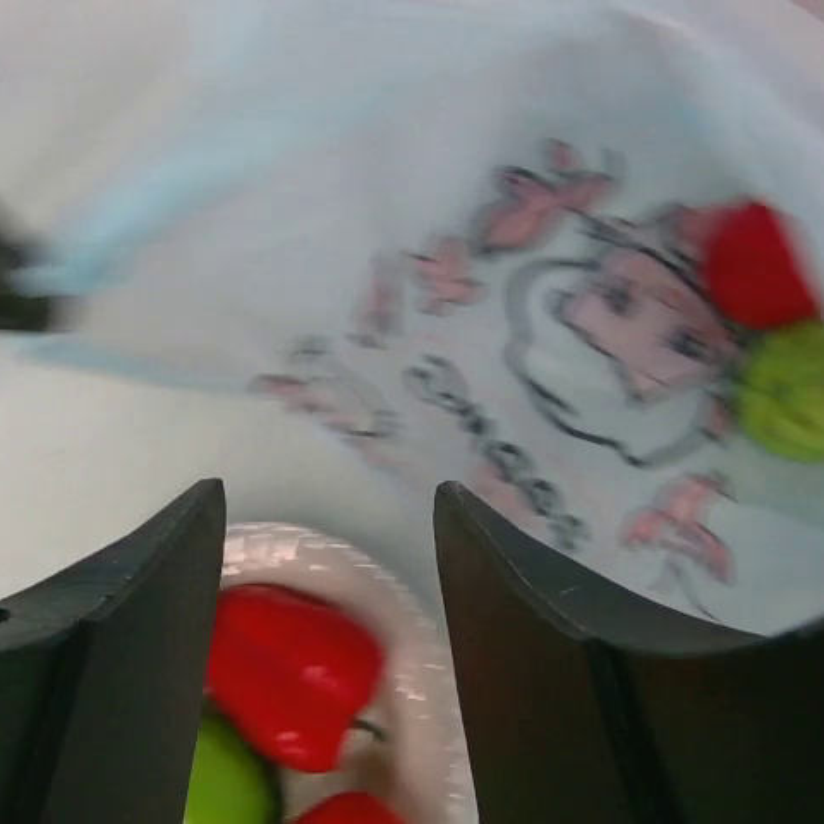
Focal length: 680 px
If the red fruit at (756, 258) were pushed to the right in the image, would it end up nearer the photo's centre?
No

From the camera's view, to sweep the red fruit at (756, 258) away from the gripper, do you sweep to the right?
Yes

